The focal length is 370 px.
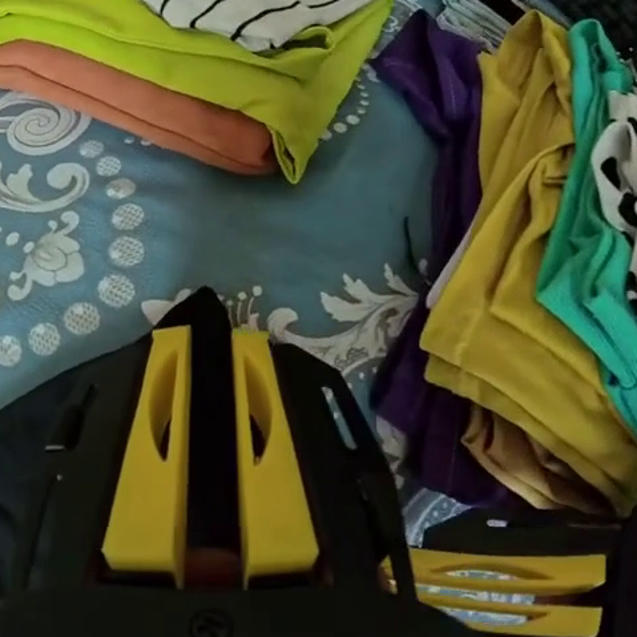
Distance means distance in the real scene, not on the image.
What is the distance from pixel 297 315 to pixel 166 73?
160mm

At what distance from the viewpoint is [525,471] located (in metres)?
0.21

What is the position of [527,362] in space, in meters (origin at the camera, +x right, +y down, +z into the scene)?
(0.104, 0.019, 0.173)

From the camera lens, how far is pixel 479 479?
0.706ft

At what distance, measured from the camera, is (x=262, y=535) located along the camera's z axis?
0.06 meters

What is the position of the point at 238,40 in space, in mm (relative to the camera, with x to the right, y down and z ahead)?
(-33, -151, 168)

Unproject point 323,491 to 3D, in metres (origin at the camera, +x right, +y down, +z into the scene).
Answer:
(0.002, 0.035, 0.073)

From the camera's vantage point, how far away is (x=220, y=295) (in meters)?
0.21

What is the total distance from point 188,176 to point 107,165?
0.06 meters

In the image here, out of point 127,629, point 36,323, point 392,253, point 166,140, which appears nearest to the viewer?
point 127,629

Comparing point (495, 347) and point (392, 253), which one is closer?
point (495, 347)

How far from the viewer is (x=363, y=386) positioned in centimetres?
22.4

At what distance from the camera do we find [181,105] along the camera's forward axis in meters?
0.19

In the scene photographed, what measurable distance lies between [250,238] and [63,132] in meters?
0.16

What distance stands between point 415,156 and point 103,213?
24.2 cm

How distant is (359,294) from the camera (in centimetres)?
24.0

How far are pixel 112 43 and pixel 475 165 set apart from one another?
0.25 meters

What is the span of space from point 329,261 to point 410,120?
0.17m

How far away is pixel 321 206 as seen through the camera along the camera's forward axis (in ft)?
0.82

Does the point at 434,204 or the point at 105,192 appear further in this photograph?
the point at 434,204

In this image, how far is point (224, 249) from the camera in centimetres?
22.0

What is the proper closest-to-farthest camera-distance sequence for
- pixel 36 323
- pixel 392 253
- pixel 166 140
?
pixel 36 323 < pixel 166 140 < pixel 392 253
